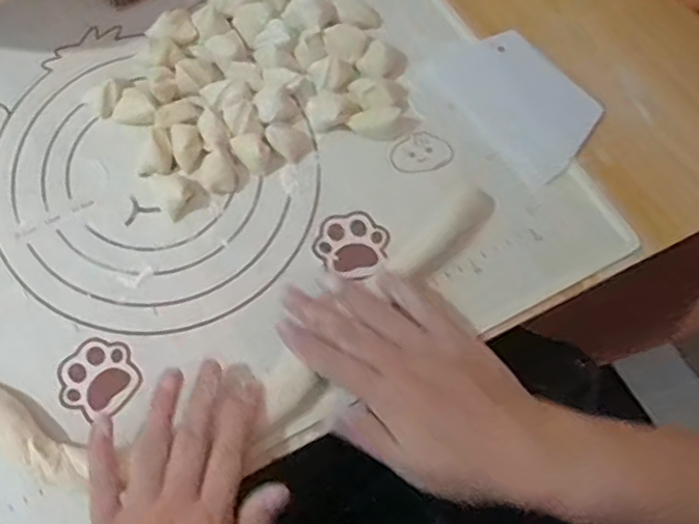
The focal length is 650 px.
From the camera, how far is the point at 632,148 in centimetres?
50.7

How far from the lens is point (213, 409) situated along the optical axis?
368mm

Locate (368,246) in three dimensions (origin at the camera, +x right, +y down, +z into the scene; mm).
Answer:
(10, -11, 448)

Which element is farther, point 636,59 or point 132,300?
point 636,59

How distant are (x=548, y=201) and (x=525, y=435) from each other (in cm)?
17.3

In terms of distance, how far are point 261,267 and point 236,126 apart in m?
0.102

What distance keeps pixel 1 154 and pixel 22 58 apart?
85 mm

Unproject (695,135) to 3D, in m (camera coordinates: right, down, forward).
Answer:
(0.238, -0.092, 0.517)

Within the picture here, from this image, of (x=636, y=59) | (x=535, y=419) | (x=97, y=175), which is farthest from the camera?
(x=636, y=59)

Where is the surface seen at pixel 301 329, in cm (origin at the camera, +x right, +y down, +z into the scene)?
(-3.0, 4.0, 39.4)

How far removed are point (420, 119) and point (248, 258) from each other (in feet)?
0.535

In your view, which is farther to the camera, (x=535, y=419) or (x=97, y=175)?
(x=97, y=175)

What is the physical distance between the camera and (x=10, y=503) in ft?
1.183

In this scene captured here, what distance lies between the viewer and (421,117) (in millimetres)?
484

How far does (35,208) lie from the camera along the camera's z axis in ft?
1.366

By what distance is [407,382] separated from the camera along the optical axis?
0.389m

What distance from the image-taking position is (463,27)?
0.514 m

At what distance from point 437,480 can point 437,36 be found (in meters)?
0.319

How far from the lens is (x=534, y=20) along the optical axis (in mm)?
530

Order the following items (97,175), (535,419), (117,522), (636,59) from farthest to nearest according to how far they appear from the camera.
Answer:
(636,59), (97,175), (535,419), (117,522)

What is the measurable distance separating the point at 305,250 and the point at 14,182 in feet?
0.693

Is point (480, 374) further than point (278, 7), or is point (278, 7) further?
point (278, 7)

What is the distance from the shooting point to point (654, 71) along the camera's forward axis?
1.741 ft
